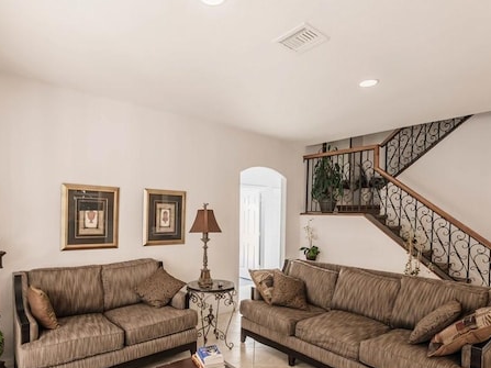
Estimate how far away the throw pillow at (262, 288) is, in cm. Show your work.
Edge pixels: (267, 269), (267, 303)
Real size: about 37.8 cm
Size in pixels = 303 - 269 = 34 px
Focal length: about 340 px
Distance = focal length * real size / size in pixels = 340 * 37.8 / 34 = 378.0 cm
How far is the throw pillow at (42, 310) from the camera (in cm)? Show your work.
Edge pixels: (31, 285), (49, 329)
Real size: about 39.3 cm
Size in pixels = sqrt((49 - 31)^2 + (329 - 285)^2) = 48 px
Distance = focal length * real size / size in pixels = 340 * 39.3 / 48 = 278.4 cm
